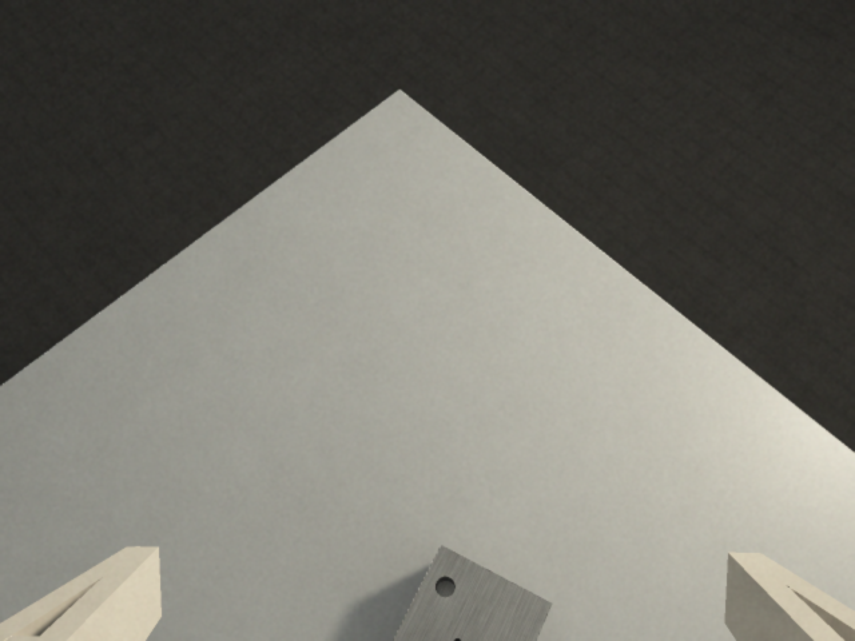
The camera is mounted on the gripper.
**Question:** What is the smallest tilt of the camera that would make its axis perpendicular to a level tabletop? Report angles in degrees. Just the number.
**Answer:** 26

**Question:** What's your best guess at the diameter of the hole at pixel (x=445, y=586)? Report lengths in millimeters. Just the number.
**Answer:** 10

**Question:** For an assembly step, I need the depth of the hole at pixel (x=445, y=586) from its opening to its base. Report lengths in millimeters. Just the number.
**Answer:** 16

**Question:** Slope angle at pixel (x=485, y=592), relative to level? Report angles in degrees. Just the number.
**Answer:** 0

